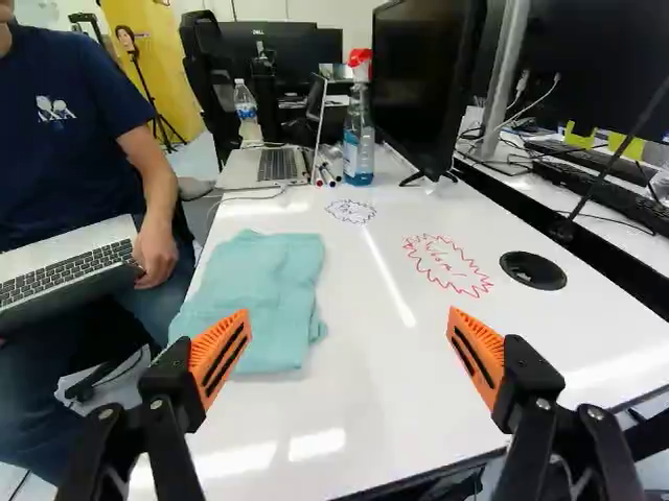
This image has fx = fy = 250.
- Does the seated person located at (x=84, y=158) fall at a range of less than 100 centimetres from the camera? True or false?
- true
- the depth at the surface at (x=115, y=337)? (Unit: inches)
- 26.1 inches
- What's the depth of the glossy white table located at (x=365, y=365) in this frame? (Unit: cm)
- 25.8 centimetres
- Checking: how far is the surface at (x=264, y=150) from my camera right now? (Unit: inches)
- 32.2 inches
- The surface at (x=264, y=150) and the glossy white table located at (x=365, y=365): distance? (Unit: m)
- 0.782 metres
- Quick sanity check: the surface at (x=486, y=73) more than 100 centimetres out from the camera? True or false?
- false
